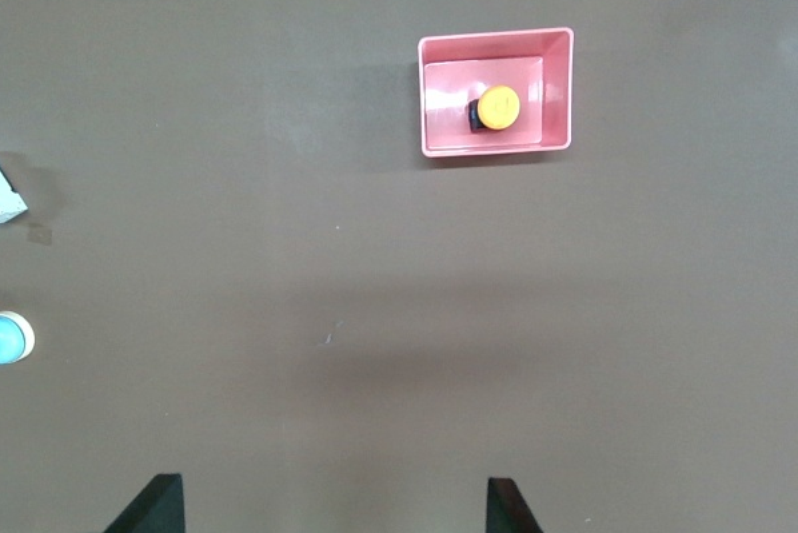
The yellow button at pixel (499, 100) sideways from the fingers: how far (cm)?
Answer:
Right by 13.2 cm.
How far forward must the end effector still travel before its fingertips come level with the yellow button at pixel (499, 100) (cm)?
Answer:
About 34.5 cm.
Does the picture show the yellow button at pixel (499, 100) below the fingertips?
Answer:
No.
